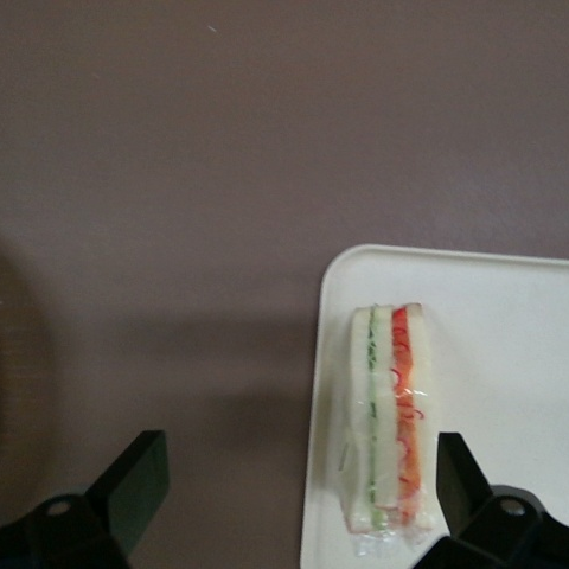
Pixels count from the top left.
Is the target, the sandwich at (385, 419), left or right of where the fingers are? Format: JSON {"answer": "right"}
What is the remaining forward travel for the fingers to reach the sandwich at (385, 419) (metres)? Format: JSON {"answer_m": 0.101}
